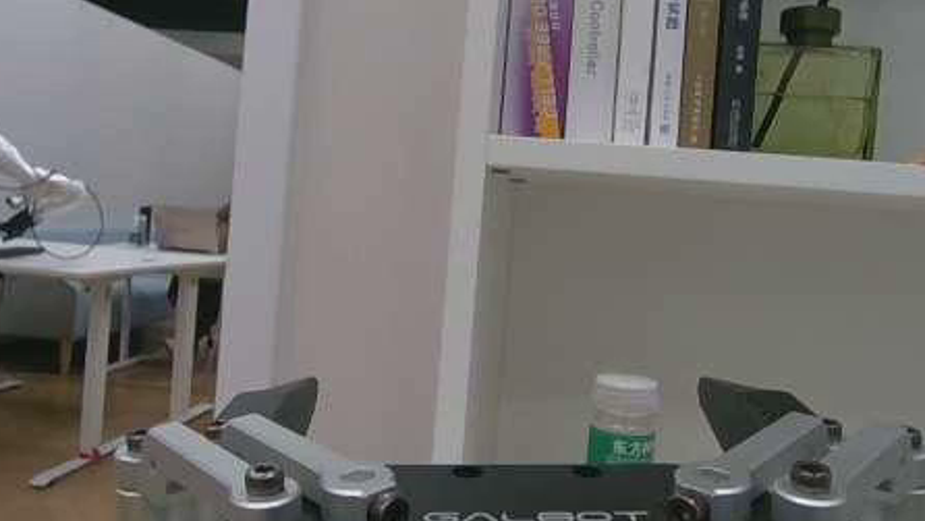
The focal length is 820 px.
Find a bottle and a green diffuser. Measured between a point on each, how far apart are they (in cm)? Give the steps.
Bottle: at (627, 403), depth: about 48.7 cm
Green diffuser: at (818, 86), depth: about 56.6 cm
Difference in the image plane: about 25.1 cm
Depth difference = 56.6 - 48.7 = 7.9 cm
Total distance = sqrt(difference in the image plane^2 + depth difference^2) = sqrt(25.1^2 + 7.9^2) = 26.3 cm
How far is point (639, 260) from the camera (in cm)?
70.2
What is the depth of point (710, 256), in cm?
69.5
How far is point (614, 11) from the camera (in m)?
0.530
